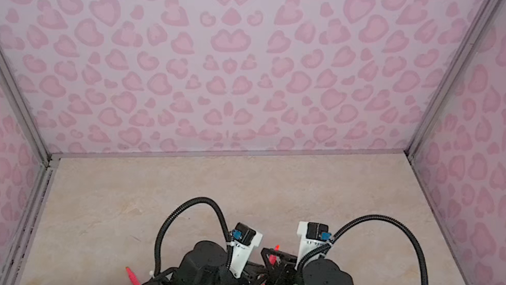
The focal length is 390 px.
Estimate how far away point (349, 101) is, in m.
1.123
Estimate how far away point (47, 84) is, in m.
1.068
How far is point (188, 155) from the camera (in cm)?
124.6
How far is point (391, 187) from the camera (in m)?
1.143
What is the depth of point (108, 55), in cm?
100.8
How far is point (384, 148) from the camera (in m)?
1.261
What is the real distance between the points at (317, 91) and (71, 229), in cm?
79.0
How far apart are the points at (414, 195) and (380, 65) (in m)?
0.390
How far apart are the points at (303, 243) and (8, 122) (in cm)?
87.1
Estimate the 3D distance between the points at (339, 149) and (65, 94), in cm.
86.8
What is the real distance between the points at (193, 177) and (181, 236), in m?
0.216
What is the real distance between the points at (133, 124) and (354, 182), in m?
0.694
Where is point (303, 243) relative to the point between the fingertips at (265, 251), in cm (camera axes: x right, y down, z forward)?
5.6, -2.9, -8.9
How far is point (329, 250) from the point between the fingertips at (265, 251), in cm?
14.8
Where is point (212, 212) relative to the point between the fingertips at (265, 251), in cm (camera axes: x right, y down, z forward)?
-10.9, -8.9, -13.7
